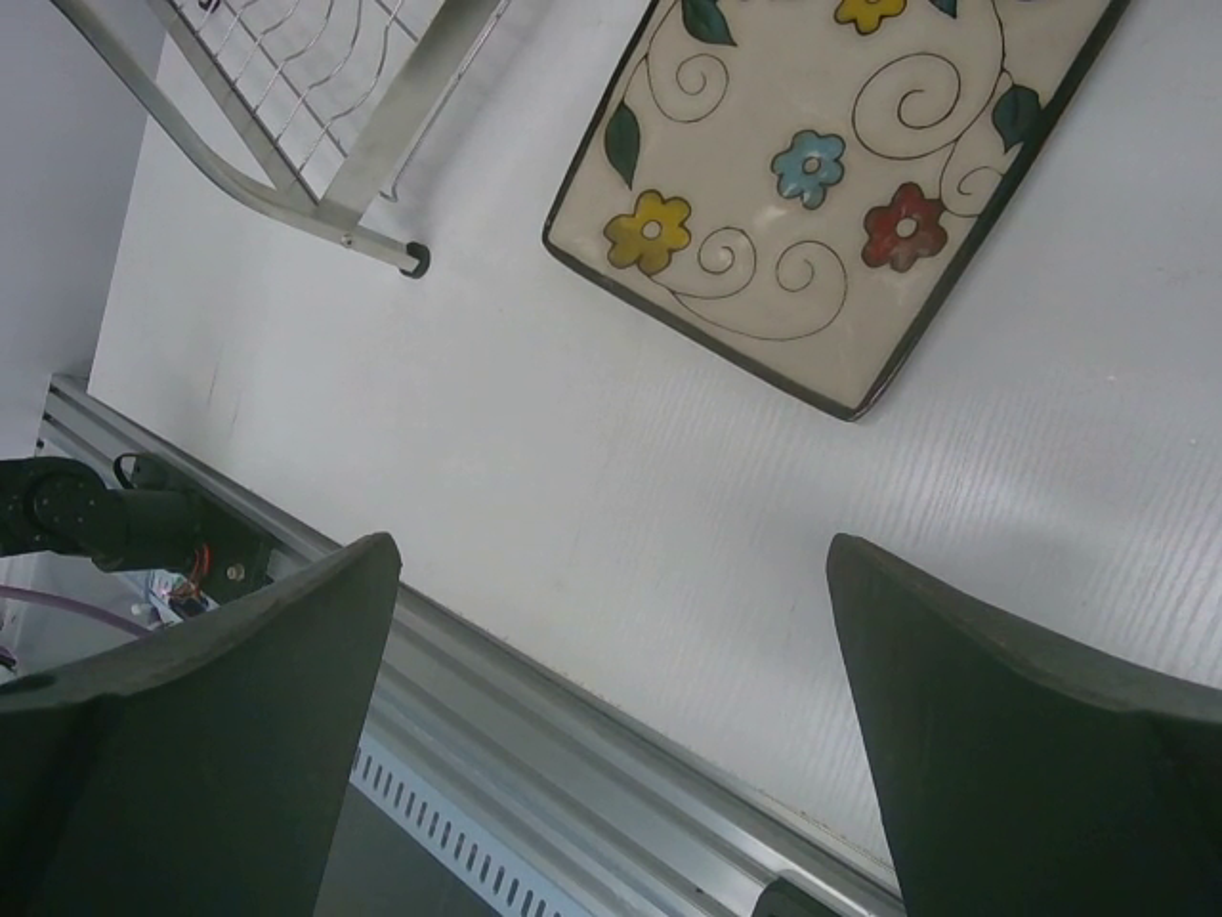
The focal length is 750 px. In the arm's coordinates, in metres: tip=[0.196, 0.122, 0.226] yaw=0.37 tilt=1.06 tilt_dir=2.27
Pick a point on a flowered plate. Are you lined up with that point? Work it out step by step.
Flowered plate: pixel (795, 170)
Where the gripper would land if it went straight down: (853, 544)
Error right in the image ≈ -0.019 m
Error up in the image ≈ 0.176 m
Image right, in the arm's axes = (cos(yaw), sin(yaw)) = (cos(0.37), sin(0.37)) = (0.932, 0.362)
Image up, in the arm's axes = (-sin(yaw), cos(yaw)) = (-0.362, 0.932)
Move = error right · image right + error up · image up = -0.019 · (0.932, 0.362) + 0.176 · (-0.362, 0.932) = (-0.081, 0.157) m
New position = tip + move = (0.196, 0.122) + (-0.081, 0.157) = (0.115, 0.279) m
Distance to move = √((-0.081)² + 0.157²) = 0.177 m
Lined up (within 0.02 m)? 0.177 ≥ 0.02, so no
